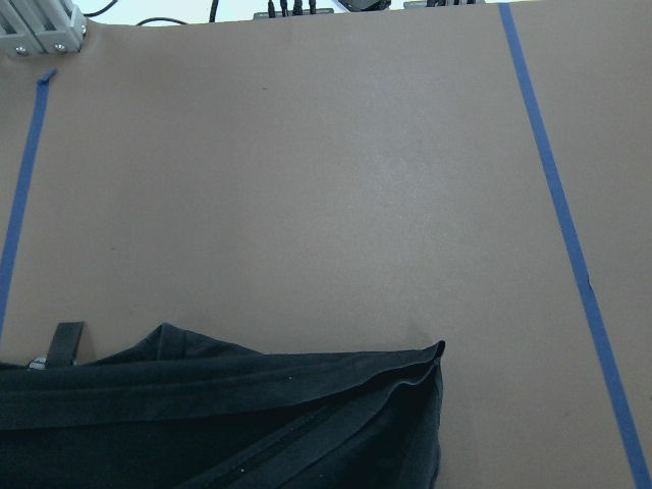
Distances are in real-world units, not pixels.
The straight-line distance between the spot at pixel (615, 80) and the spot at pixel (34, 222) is nineteen inches.
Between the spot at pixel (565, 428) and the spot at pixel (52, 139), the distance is seventeen inches.
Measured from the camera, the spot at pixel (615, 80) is fifteen inches away.
